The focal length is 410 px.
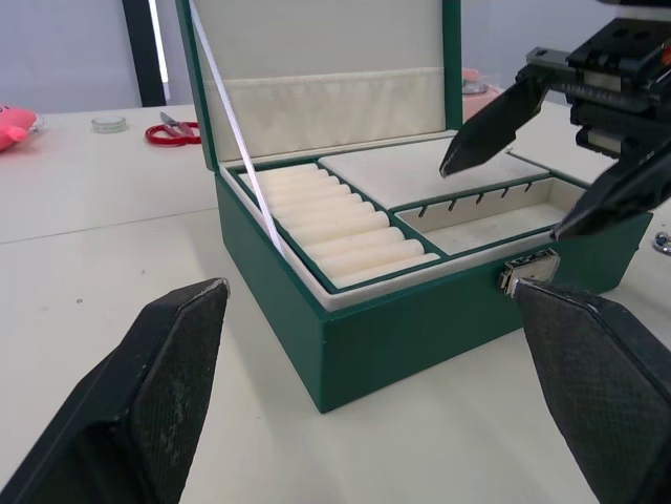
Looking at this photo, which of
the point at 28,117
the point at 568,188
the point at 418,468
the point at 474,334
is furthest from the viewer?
the point at 28,117

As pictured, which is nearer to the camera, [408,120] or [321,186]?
[321,186]

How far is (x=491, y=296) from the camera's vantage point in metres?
0.211

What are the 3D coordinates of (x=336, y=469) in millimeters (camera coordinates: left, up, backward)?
(0, -88, -167)

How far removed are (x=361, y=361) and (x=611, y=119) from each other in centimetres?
16.0

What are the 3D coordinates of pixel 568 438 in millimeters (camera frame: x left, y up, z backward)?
(-44, -35, -77)

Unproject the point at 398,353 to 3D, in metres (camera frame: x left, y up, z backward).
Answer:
(-0.030, -0.048, -0.197)

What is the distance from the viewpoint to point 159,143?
0.503m

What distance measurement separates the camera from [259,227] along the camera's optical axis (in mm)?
229

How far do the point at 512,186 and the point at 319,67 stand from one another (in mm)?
169

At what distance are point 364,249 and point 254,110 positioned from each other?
0.148 metres

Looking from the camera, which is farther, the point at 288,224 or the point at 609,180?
the point at 288,224

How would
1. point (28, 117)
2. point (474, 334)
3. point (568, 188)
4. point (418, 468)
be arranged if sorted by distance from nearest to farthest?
point (418, 468) < point (474, 334) < point (568, 188) < point (28, 117)

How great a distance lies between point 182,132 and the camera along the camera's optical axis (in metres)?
0.534

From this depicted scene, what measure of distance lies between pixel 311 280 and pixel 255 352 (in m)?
0.069

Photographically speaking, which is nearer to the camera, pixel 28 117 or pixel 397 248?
pixel 397 248

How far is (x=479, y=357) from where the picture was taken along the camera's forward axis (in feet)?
0.734

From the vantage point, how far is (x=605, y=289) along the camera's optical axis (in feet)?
0.896

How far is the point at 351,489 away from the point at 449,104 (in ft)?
1.071

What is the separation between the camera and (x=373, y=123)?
35.0 centimetres

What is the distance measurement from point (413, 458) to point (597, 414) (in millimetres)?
119

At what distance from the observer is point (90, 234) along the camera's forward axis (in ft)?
1.056

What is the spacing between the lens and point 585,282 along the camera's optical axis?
256 mm
